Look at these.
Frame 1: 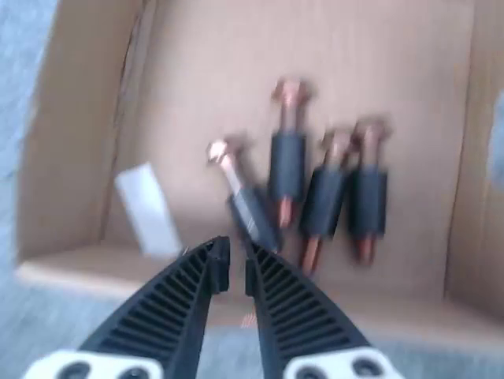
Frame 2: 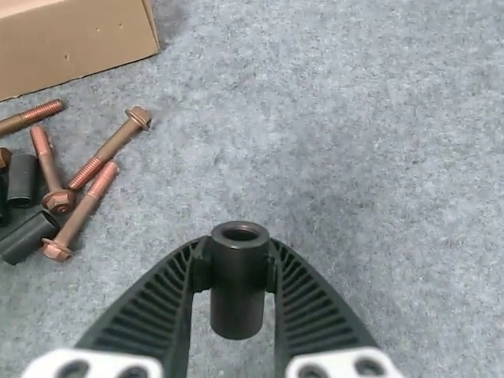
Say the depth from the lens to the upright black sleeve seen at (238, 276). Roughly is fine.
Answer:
12 centimetres
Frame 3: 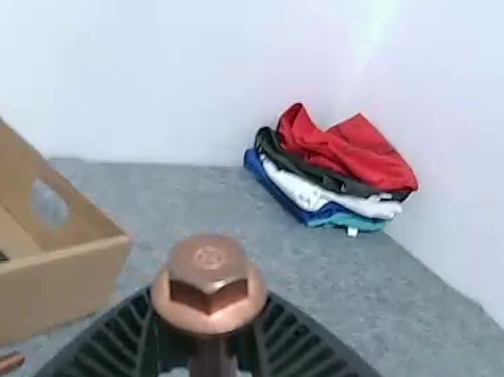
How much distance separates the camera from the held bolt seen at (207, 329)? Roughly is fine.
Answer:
11 centimetres
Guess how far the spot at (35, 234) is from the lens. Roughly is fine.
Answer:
47 centimetres
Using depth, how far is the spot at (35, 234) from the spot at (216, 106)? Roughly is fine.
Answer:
30 centimetres
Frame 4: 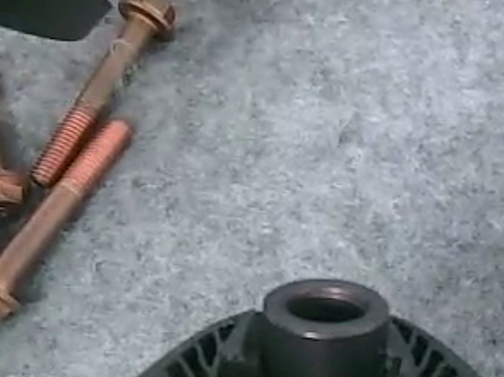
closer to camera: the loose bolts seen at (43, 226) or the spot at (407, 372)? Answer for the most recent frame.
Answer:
The spot at (407, 372)
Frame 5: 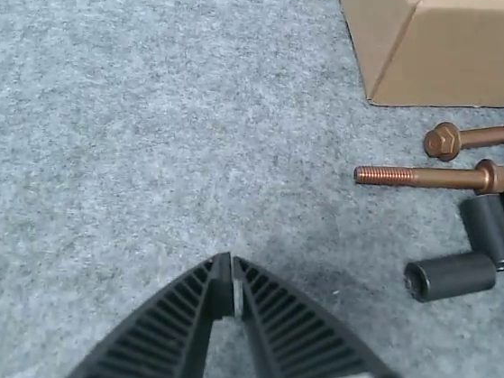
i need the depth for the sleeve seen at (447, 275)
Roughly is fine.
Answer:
18 centimetres
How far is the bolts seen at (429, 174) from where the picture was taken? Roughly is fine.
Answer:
21 centimetres
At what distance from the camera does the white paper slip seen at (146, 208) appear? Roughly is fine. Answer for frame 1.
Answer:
18 centimetres
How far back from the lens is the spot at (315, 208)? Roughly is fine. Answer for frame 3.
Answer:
71 centimetres
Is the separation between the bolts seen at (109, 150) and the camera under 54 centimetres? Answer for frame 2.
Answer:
Yep
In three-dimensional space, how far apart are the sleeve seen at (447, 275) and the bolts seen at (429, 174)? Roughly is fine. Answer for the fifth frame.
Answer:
6 centimetres
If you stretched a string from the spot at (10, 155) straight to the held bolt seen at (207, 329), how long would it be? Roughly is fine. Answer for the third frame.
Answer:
43 centimetres
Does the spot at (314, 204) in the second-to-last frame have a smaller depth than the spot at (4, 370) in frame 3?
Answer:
Yep
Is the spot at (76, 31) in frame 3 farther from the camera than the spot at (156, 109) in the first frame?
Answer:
Yep
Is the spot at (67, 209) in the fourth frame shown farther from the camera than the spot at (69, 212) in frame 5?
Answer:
Yep
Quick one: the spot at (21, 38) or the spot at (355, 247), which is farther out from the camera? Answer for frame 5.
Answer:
The spot at (21, 38)
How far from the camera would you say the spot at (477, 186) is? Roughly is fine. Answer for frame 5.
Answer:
21 centimetres
